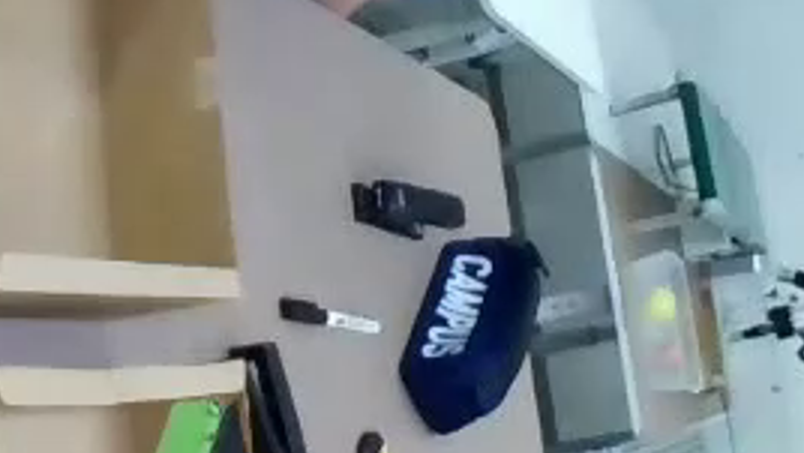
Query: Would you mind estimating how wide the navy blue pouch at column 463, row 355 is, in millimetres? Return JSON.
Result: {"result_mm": 110}
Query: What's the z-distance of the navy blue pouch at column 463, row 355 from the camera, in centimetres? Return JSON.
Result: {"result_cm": 93.7}
